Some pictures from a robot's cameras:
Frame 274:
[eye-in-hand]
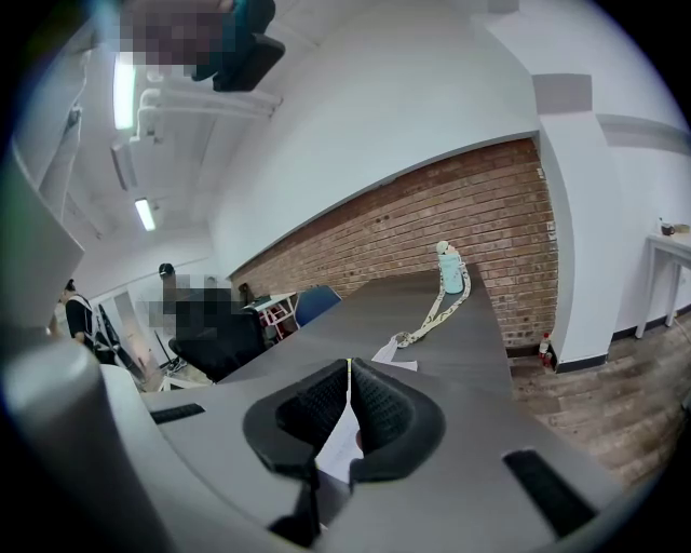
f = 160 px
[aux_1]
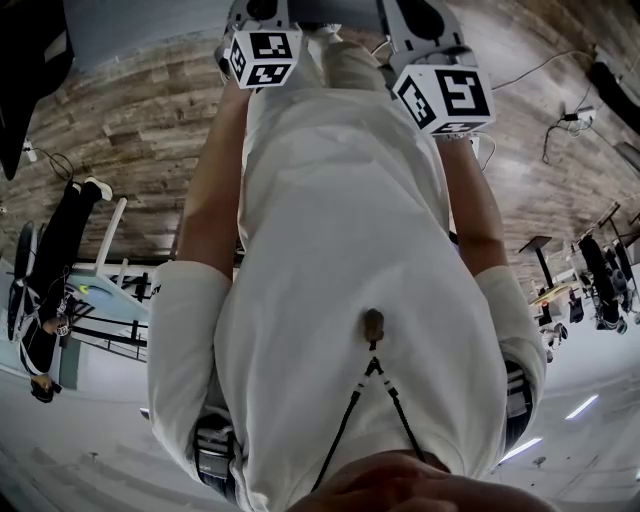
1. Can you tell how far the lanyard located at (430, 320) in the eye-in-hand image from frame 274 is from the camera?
Approx. 596 mm.
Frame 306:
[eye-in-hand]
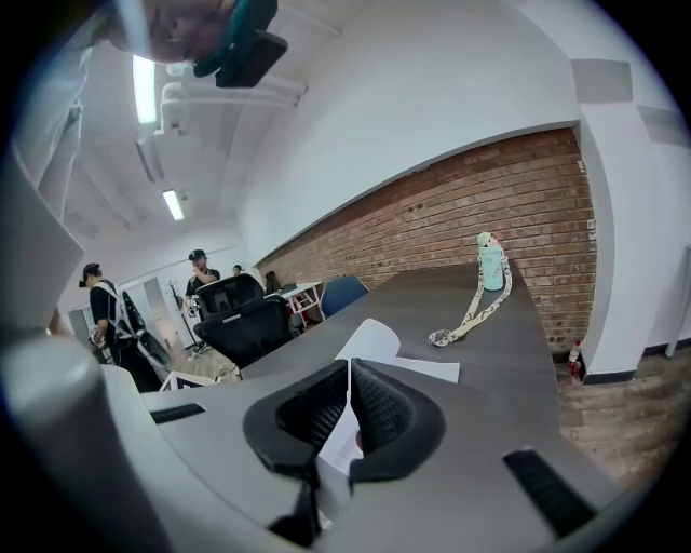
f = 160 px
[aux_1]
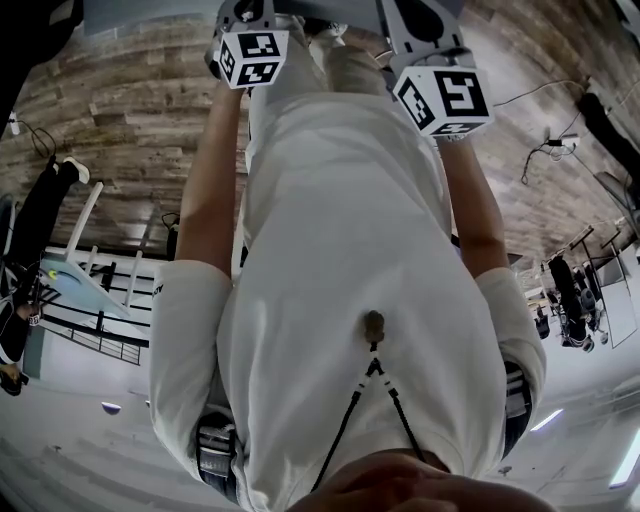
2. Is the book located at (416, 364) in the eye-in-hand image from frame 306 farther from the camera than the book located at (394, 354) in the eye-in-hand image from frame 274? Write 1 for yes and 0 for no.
0
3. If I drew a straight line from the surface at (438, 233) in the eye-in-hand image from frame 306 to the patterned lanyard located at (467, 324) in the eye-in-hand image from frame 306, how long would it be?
Approx. 969 mm.
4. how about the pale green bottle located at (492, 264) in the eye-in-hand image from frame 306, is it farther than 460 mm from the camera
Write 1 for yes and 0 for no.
1
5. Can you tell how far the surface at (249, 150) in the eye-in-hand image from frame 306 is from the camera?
Approx. 2480 mm.
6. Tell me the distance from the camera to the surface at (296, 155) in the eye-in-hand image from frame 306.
Approx. 1862 mm.
